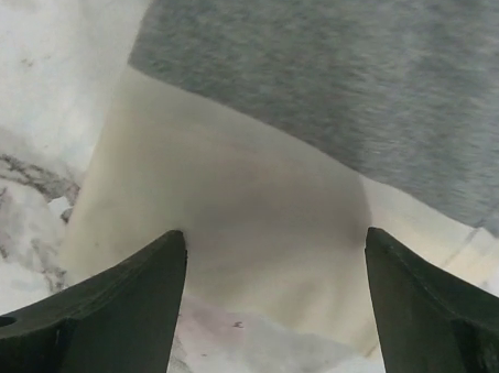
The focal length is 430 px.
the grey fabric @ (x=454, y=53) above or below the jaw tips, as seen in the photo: above
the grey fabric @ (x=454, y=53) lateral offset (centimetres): right 5.8
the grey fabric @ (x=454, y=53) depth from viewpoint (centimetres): 13.7
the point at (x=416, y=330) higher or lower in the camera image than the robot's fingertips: lower
